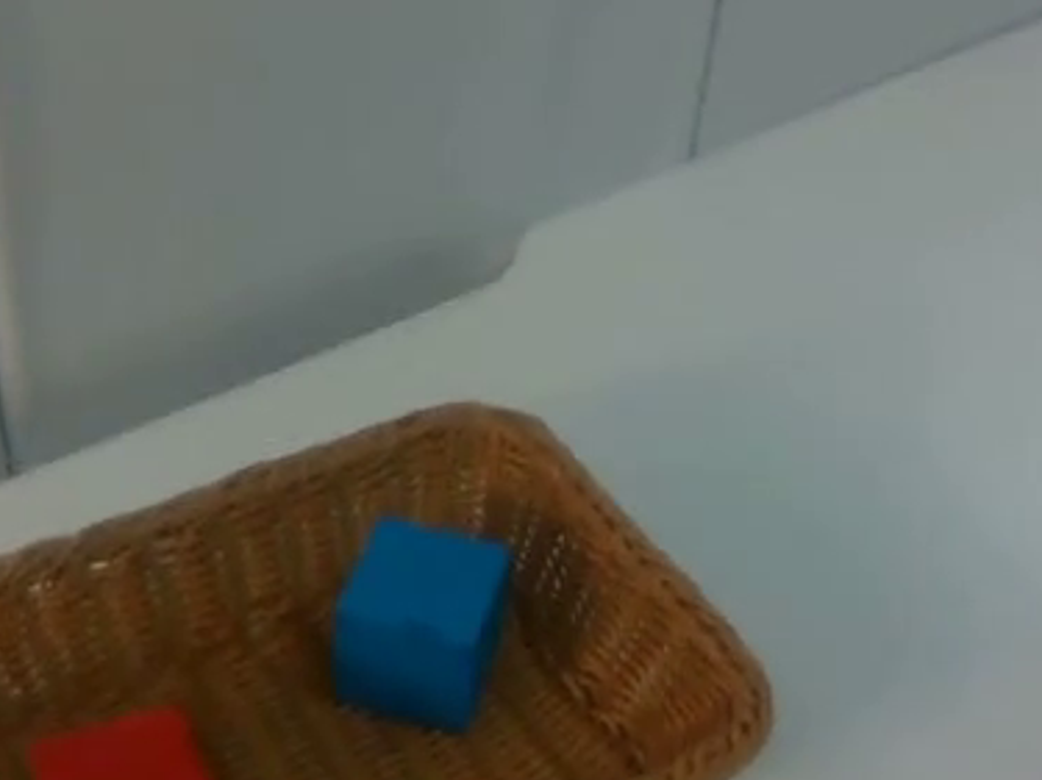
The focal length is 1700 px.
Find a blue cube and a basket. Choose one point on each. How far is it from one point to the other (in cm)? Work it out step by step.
Blue cube: at (420, 609), depth ≈ 57.6 cm
Basket: at (623, 700), depth ≈ 60.6 cm
Difference in the image plane ≈ 8.0 cm
Depth difference = 60.6 − 57.6 = 3.0 cm
Straight-line distance = √(difference in the image plane² + depth difference²) = √(8.0² + 3.0²) = 8.5 cm
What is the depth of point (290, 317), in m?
0.799
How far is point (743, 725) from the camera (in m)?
0.545
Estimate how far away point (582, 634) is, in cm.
62.2
